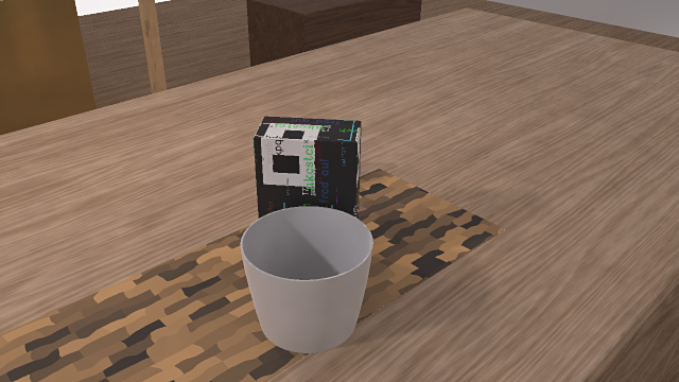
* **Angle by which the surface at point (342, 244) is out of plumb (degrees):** 8 degrees
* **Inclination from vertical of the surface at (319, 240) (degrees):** 8 degrees
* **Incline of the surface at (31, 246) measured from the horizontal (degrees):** 0 degrees
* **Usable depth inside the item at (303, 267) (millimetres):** 96 mm
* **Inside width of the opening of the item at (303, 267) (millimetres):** 126 mm
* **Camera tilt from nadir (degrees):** 60 degrees
